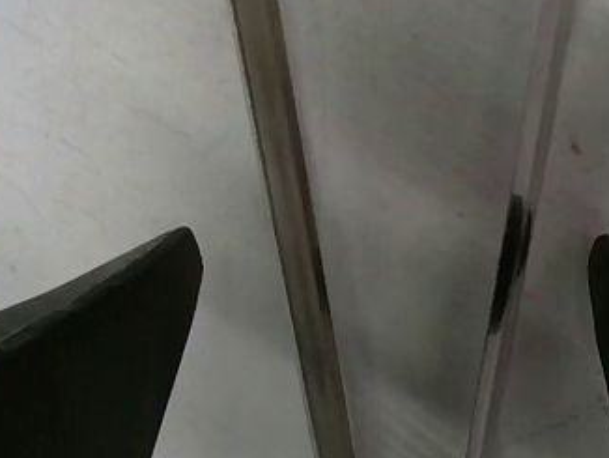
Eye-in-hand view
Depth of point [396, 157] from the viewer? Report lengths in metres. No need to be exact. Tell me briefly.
The depth is 0.16 metres.
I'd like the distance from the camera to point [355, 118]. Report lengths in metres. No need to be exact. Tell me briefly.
It's about 0.16 metres away.
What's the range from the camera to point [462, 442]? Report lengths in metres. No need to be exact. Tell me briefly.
Somewhere near 0.17 metres.
